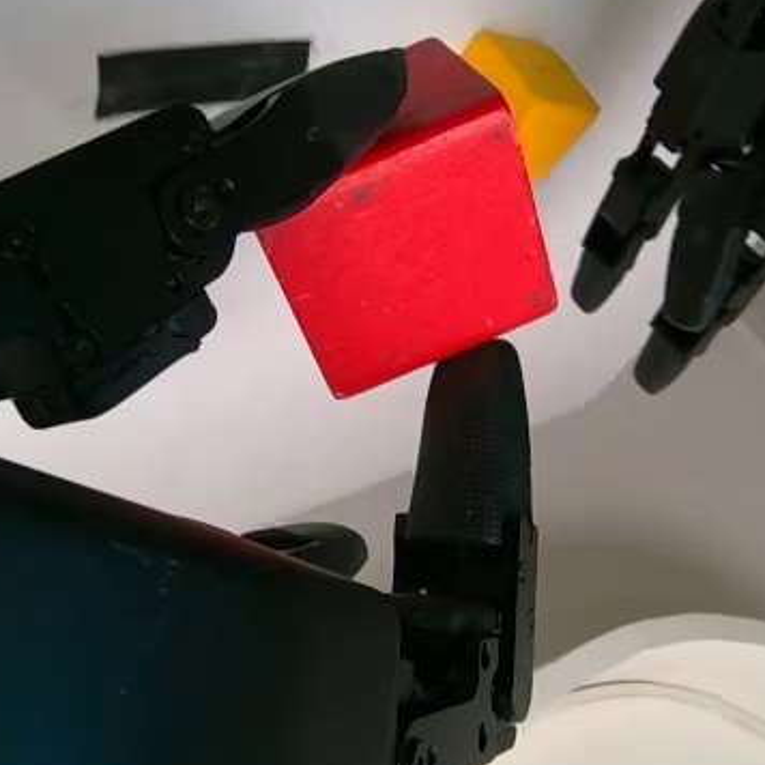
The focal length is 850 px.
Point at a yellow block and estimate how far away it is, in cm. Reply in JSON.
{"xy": [551, 104], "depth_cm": 35.2}
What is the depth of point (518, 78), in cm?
35.1
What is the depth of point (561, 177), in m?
0.53
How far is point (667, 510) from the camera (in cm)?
134.9
